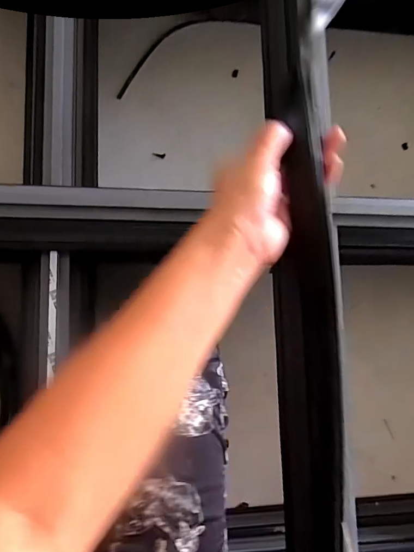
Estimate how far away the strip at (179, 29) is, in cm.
88.3
